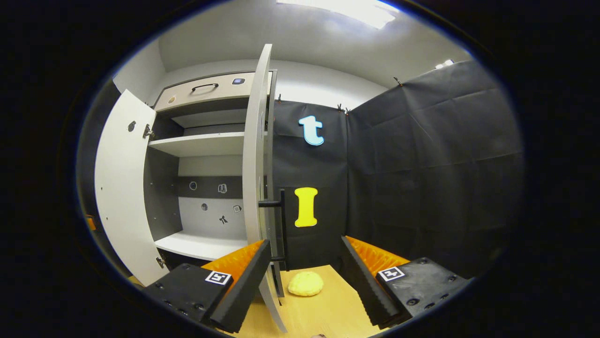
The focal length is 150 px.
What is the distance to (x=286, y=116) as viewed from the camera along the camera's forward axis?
3.791ft

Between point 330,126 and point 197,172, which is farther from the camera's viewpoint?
point 330,126

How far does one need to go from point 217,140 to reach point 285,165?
690 mm

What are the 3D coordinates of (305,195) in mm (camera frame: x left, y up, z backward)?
(-32, -191, -1112)

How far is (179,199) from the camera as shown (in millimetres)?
561

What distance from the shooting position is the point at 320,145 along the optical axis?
1190 millimetres

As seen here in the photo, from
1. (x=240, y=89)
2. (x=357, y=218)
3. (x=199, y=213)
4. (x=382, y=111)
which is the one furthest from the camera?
(x=357, y=218)

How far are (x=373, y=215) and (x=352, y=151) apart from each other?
60.4 centimetres

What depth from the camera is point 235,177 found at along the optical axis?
0.634 meters

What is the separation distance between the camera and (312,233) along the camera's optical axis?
42.83 inches

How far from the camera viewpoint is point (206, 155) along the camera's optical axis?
61.1 centimetres

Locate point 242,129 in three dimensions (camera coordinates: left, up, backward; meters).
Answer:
(0.295, 0.245, -0.689)

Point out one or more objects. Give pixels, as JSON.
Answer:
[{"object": "table", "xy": [328, 310]}]

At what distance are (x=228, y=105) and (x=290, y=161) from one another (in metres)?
0.699

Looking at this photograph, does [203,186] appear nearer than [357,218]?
Yes

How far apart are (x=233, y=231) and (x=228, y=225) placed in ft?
0.126

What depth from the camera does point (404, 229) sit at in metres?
0.664

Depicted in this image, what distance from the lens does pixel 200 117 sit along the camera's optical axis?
0.523 metres
